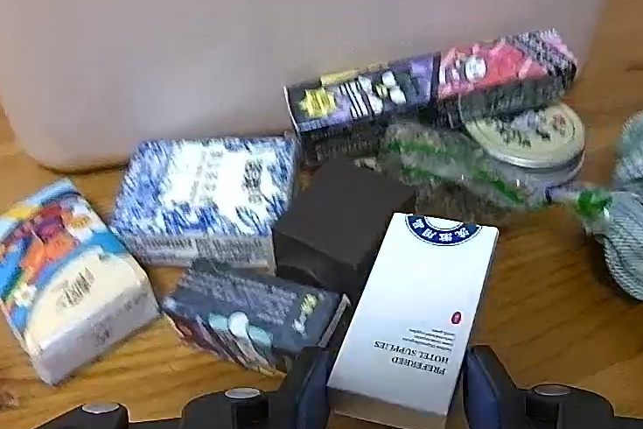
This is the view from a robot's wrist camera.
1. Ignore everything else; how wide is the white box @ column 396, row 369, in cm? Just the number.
2.7
